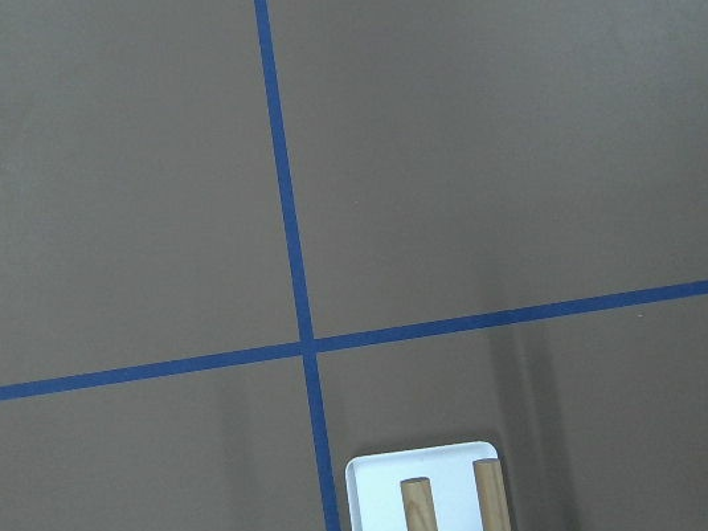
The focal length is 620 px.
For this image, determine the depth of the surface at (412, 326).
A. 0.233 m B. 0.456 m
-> B. 0.456 m
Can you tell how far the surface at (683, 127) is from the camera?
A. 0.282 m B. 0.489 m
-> B. 0.489 m
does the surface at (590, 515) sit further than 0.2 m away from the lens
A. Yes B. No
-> A. Yes
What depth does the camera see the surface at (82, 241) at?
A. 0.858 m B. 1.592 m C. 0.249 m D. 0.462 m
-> D. 0.462 m
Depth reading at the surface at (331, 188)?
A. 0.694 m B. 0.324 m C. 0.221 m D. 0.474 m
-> D. 0.474 m
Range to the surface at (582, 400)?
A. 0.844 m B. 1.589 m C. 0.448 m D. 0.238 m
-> C. 0.448 m
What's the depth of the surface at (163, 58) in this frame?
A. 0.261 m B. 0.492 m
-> B. 0.492 m
